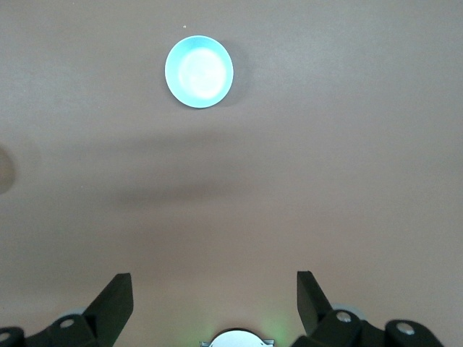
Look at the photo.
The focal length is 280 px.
Relative to my fingers, the blue bowl at <199, 71> is on my left.
Along the gripper's pointing direction, the blue bowl at <199, 71> lies ahead of the fingertips by 38.8 cm.
In the camera picture, the jaws need to travel toward the blue bowl at <199, 71> by going up.
